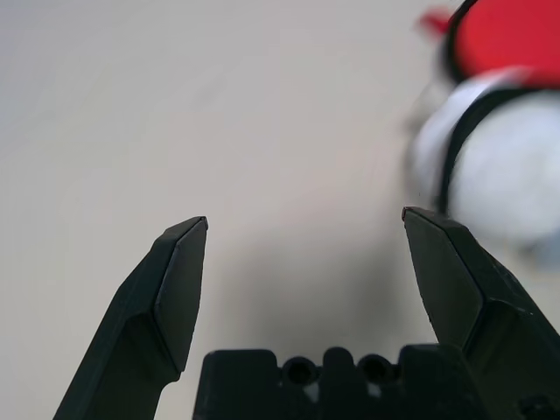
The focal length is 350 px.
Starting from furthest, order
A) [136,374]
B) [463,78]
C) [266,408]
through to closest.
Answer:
1. [463,78]
2. [136,374]
3. [266,408]

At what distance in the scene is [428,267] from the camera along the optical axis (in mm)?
104

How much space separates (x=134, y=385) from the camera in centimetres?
7.5

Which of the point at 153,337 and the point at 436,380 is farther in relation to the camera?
the point at 153,337

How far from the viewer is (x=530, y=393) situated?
6.6cm

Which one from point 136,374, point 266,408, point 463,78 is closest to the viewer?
point 266,408

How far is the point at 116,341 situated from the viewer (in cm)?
7.0

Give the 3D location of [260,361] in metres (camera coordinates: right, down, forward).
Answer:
(-0.004, 0.027, 0.063)

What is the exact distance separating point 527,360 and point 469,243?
0.031 m

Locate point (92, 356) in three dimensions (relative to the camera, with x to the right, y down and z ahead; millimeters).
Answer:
(-37, 29, 68)

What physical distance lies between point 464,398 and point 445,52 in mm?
253

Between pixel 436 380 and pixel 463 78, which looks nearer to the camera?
pixel 436 380

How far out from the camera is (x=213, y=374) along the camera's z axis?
61 mm

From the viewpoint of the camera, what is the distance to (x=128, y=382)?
0.239 feet

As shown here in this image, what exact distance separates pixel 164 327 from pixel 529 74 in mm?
260

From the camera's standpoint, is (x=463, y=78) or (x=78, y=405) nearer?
(x=78, y=405)

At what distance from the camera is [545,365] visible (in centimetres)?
6.4

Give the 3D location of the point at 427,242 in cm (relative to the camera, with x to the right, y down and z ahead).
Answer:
(4.5, 0.9, 10.5)

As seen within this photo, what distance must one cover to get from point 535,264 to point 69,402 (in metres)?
0.204

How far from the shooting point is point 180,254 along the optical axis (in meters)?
0.100

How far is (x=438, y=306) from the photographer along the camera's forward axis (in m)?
0.096

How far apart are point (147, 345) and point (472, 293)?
0.249 ft
